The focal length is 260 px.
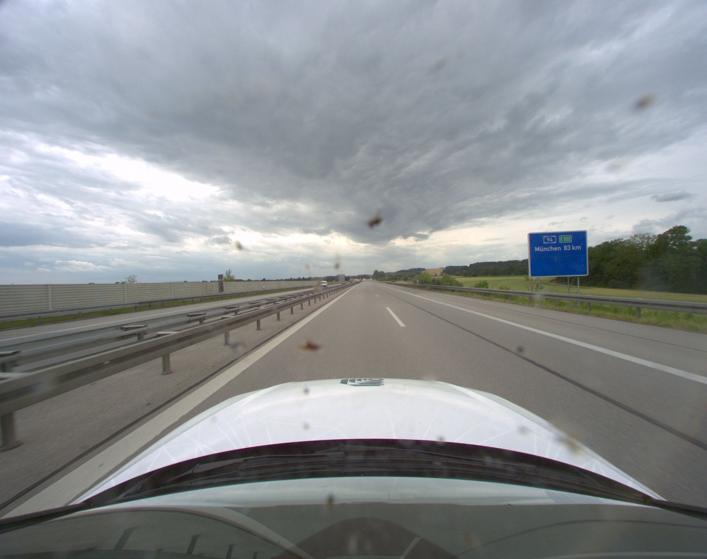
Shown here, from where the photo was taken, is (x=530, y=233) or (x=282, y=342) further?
(x=530, y=233)

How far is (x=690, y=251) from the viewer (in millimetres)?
74261

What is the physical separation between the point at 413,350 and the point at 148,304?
2417cm

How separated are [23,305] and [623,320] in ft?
94.6

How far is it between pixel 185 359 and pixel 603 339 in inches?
367

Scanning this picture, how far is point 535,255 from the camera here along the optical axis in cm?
1637

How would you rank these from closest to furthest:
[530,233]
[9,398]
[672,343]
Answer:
[9,398] → [672,343] → [530,233]

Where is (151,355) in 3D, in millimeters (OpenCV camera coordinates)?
(-2926, 1076, 3736)

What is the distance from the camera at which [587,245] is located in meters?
16.2

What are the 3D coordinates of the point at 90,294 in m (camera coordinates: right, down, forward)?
(-19.05, 1.14, 18.79)

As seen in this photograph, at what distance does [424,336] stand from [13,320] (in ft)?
72.9

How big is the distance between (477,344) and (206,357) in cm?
584

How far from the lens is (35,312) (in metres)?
14.1

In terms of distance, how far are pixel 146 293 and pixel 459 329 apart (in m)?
26.9

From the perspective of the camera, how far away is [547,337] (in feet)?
21.8

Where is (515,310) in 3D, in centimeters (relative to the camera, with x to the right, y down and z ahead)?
(719, 147, 1213)

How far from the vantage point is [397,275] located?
2749 centimetres

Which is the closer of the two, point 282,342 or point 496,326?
point 282,342

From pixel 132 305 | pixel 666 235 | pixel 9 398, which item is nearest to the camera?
pixel 9 398

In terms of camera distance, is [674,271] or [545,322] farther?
[674,271]

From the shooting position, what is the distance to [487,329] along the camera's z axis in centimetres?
772

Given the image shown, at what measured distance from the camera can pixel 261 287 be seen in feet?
157

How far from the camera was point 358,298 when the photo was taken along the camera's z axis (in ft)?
70.9
